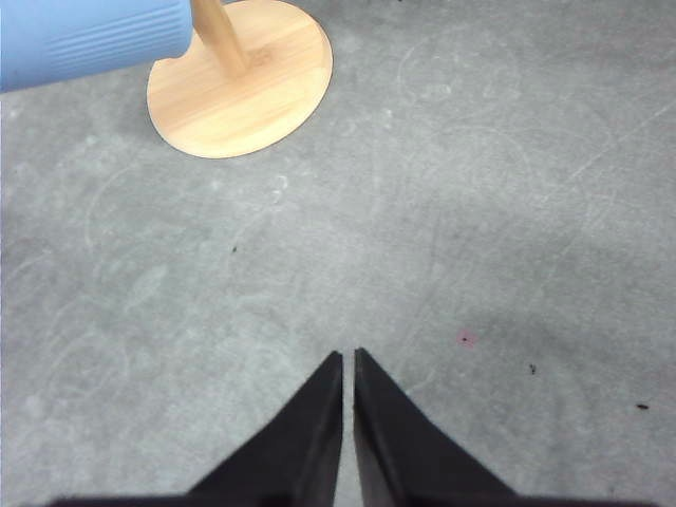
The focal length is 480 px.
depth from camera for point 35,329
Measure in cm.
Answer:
That's 32.4 cm.
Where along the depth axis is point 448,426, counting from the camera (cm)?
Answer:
I'd estimate 25.0 cm.
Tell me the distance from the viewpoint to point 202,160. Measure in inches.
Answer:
Depth: 14.0 in.
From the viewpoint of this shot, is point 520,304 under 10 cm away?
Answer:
nope
